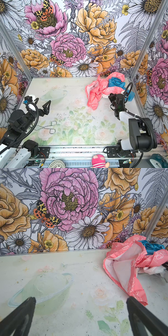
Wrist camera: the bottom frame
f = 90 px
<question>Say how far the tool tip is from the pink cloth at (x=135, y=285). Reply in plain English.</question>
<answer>My estimate: 17.2 in.</answer>
